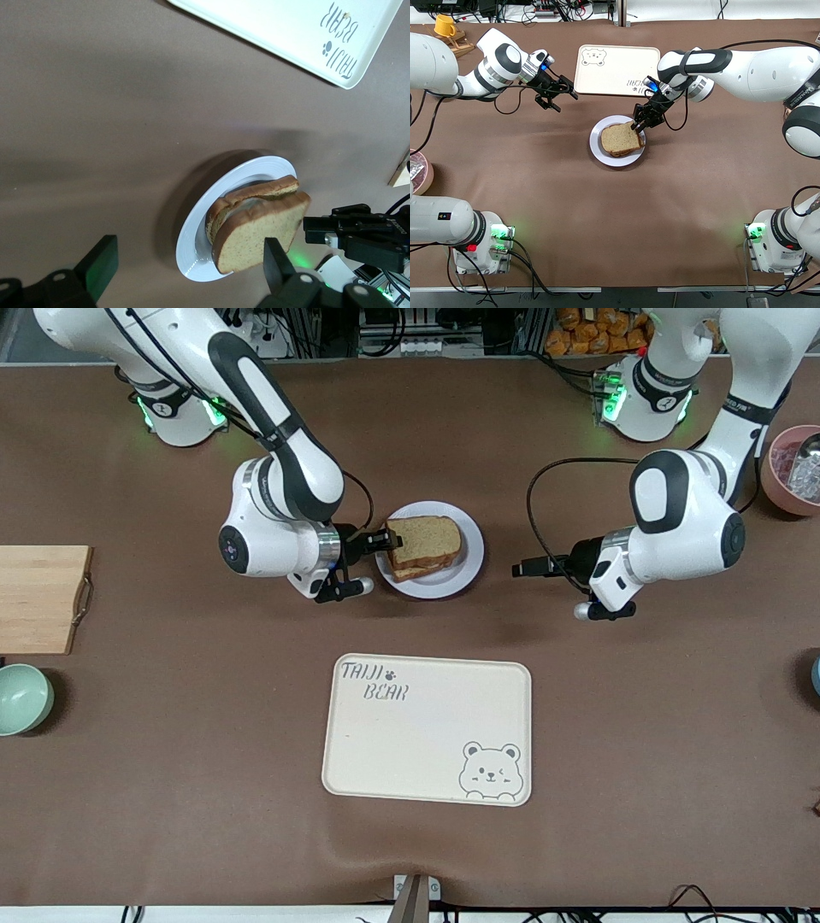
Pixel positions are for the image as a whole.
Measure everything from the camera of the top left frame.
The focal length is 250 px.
Query: Is the closest approach of the TCP's axis to the plate @ (191,251) within 4 centimeters?
Result: No
Query: The slice @ (256,234) within 10 centimeters of the fingers' ends?
Result: No
Query: Can you tell how far the plate @ (191,251) is from the camera?
Result: Around 33.3 centimeters
